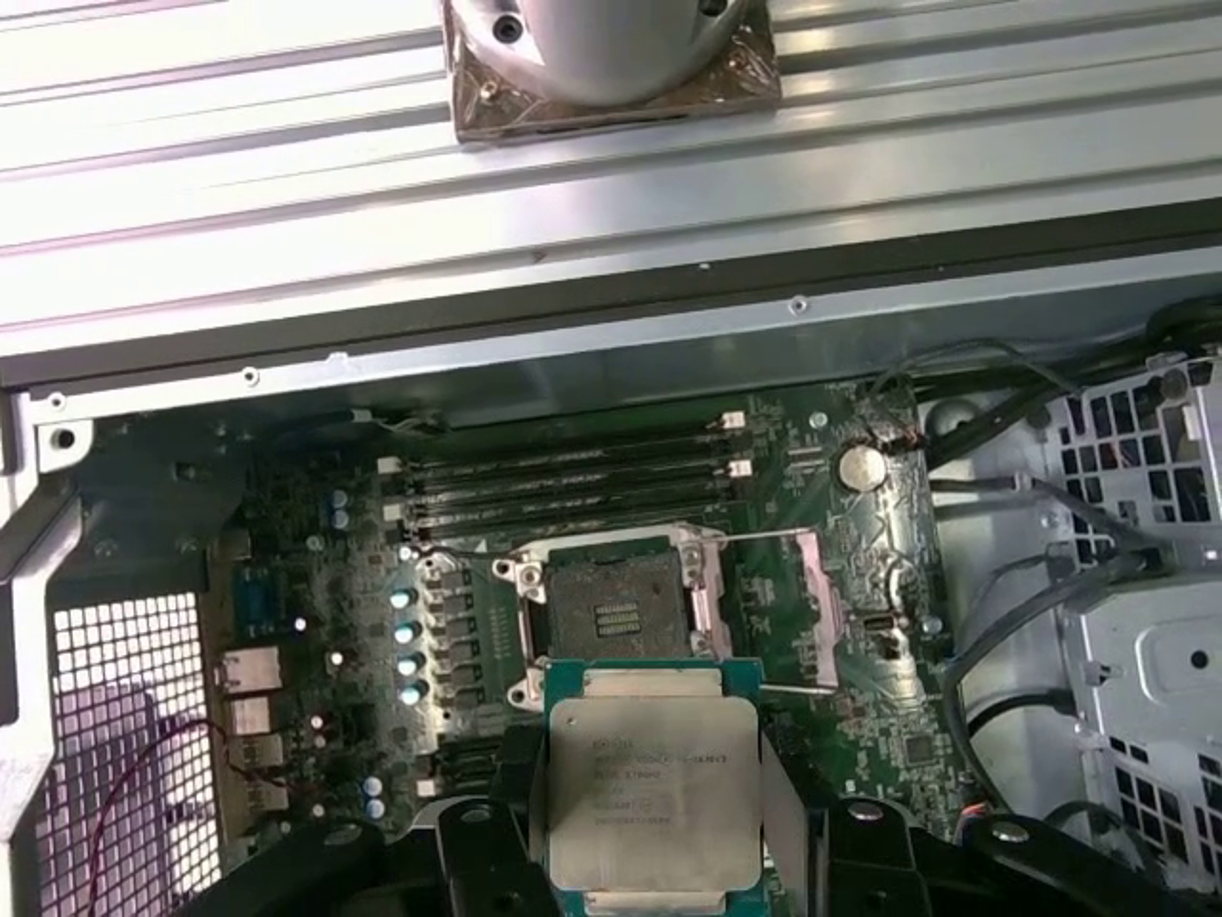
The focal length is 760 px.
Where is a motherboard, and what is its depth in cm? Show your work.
Position in the image: (430, 562)
Endpoints: (234, 607), (946, 609)
Size in the image = sqrt((946 - 234)**2 + (609 - 607)**2) = 712 px
Physical size ~ 30.5 cm
Depth = focal length * physical size / size in the image = 760 * 30.5 / 712 = 32.6 cm
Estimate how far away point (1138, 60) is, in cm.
36.0
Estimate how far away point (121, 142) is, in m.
0.371
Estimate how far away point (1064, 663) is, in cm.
33.5
